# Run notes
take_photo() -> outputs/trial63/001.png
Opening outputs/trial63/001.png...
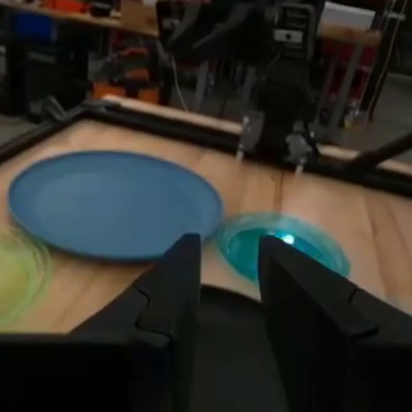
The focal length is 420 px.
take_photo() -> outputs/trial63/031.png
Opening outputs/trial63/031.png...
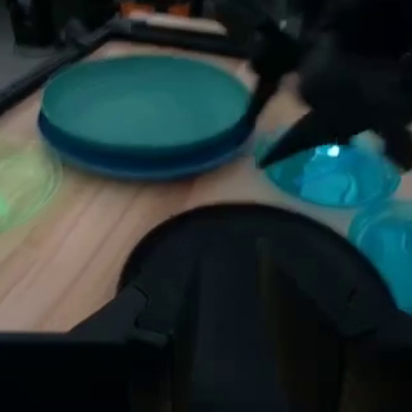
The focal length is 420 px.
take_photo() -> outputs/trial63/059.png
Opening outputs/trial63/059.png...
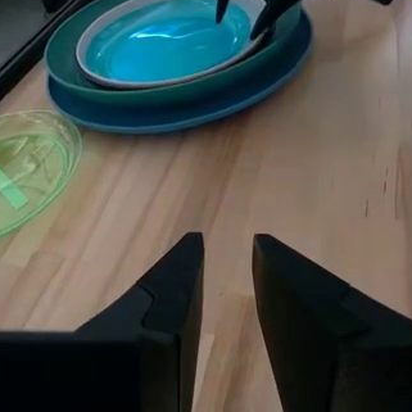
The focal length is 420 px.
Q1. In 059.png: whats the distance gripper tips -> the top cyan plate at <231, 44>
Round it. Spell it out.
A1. Thirty centimetres

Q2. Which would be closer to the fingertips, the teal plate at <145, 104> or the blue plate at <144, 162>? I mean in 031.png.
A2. The blue plate

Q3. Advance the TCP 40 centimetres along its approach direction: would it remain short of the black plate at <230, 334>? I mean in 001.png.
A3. No

